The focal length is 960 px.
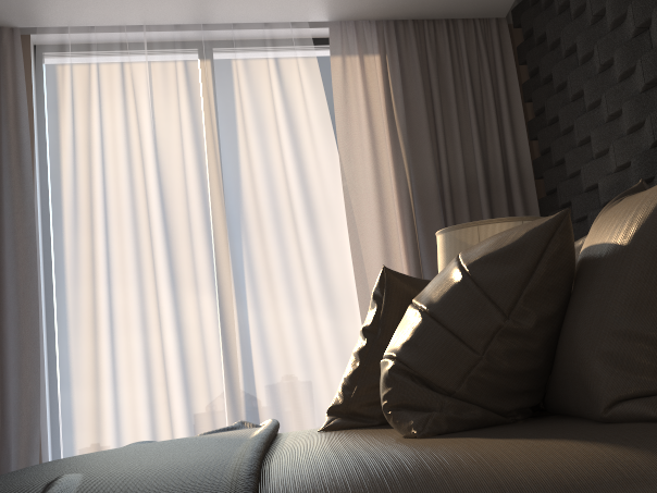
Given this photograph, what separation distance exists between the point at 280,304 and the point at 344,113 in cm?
100

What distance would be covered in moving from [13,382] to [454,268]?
2.82 m

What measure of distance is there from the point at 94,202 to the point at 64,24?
86cm

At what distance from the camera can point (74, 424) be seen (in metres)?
4.31

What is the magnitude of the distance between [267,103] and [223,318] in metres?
1.06

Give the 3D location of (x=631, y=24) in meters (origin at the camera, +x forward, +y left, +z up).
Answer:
(3.23, -1.05, 0.77)

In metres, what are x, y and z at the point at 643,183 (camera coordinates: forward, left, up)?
(2.22, -0.74, 0.15)

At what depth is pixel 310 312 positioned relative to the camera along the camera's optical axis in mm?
4583

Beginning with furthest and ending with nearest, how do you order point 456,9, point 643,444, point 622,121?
1. point 456,9
2. point 622,121
3. point 643,444

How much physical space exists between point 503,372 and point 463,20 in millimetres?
3435

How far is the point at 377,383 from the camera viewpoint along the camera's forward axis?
2345 mm

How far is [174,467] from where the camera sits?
1555mm

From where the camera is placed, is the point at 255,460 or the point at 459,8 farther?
the point at 459,8

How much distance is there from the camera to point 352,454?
1609 millimetres

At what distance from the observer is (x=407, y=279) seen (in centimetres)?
228

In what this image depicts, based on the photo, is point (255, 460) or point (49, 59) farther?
point (49, 59)

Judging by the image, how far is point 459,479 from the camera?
134cm

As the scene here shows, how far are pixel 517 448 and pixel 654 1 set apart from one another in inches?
82.8

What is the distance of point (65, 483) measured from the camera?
1468 mm

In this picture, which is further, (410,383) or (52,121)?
(52,121)

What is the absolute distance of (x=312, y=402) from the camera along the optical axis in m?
4.54

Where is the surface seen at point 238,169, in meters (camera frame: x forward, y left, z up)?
(4.62, 0.43, 0.37)

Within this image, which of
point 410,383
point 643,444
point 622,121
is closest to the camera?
point 643,444
